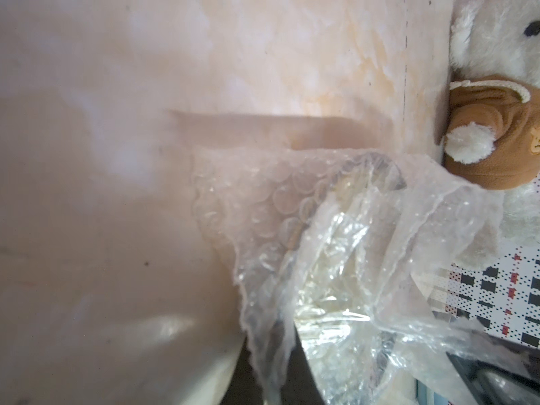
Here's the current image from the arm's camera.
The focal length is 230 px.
Report the depth difference of the white teddy bear at x=503, y=122 with respect to the point at x=133, y=219. Measure in metres. A rough figure will do. Digits only.
0.19
Give me the depth of the point at x=511, y=149. Measure in metres. A rough figure will do. Digits only.
0.26
I'd like to know the distance between the white teddy bear at x=503, y=122 and the point at x=296, y=350. Measure in metres. A rough figure will do. Digits only.
0.34
Which is closer: the point at x=340, y=99, the point at x=182, y=370?
point at x=182, y=370
Give the depth of the point at x=296, y=350 relative to the camera. Measure in metres. A rough figure will do. Digits only.
0.07
